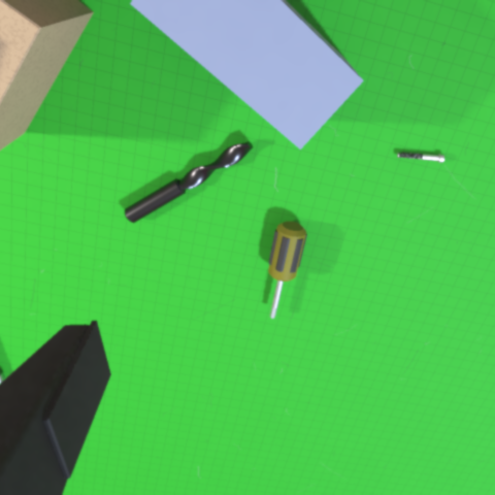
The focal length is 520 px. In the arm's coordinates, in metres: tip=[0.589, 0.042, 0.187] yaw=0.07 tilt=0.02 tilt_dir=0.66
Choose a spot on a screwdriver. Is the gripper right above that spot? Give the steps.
Screwdriver: pixel (286, 256)
Where the gripper would land: (295, 120)
Gap right in the picture ~ -0.008 m
Gap up in the picture ~ -0.109 m
Picture right, in the arm's axes = (cos(yaw), sin(yaw)) = (cos(0.07), sin(0.07)) = (0.998, 0.070)
Picture up, in the arm's axes = (-sin(yaw), cos(yaw)) = (-0.070, 0.998)
Move = gap right * picture right + gap up * picture up = -0.008 * (0.998, 0.070) + (-0.109) * (-0.070, 0.998) = (0.000, -0.109) m
Goal = tip + move = (0.589, 0.042) + (0.000, -0.109) = (0.589, -0.067) m
Distance to move = sqrt(0.000**2 + (-0.109)**2) = 0.109 m
Lined up (within 0.02 m)? 0.109 >= 0.02, so no
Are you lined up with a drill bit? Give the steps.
Drill bit: pixel (186, 183)
Where the gripper would land: (295, 120)
Gap right in the picture ~ -0.074 m
Gap up in the picture ~ -0.055 m
Picture right, in the arm's axes = (cos(yaw), sin(yaw)) = (cos(0.07), sin(0.07)) = (0.998, 0.070)
Picture up, in the arm's axes = (-sin(yaw), cos(yaw)) = (-0.070, 0.998)
Move = gap right * picture right + gap up * picture up = -0.074 * (0.998, 0.070) + (-0.055) * (-0.070, 0.998) = (-0.070, -0.060) m
Goal = tip + move = (0.589, 0.042) + (-0.070, -0.060) = (0.519, -0.018) m
Distance to move = sqrt((-0.070)**2 + (-0.060)**2) = 0.092 m
Lined up (within 0.02 m)? 0.092 >= 0.02, so no
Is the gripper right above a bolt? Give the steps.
Bolt: pixel (422, 156)
Where the gripper would land: (295, 120)
Gap right in the picture ~ 0.088 m
Gap up in the picture ~ -0.044 m
Picture right, in the arm's axes = (cos(yaw), sin(yaw)) = (cos(0.07), sin(0.07)) = (0.998, 0.070)
Picture up, in the arm's axes = (-sin(yaw), cos(yaw)) = (-0.070, 0.998)
Move = gap right * picture right + gap up * picture up = 0.088 * (0.998, 0.070) + (-0.044) * (-0.070, 0.998) = (0.091, -0.038) m
Goal = tip + move = (0.589, 0.042) + (0.091, -0.038) = (0.680, 0.004) m
Distance to move = sqrt(0.091**2 + (-0.038)**2) = 0.099 m
Lined up (within 0.02 m)? 0.099 >= 0.02, so no
